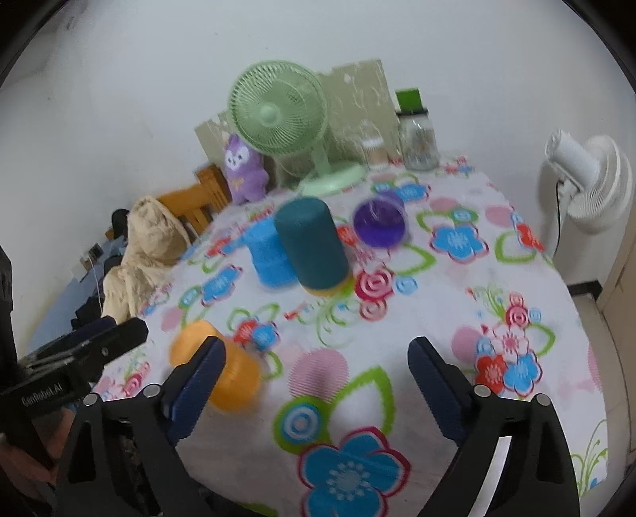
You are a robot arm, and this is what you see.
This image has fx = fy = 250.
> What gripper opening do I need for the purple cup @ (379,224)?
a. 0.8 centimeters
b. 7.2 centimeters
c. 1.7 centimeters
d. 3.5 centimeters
b
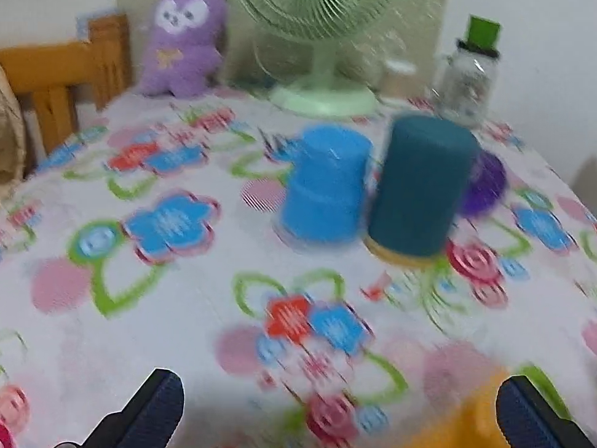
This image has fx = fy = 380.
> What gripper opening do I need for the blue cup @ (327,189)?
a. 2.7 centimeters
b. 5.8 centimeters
b
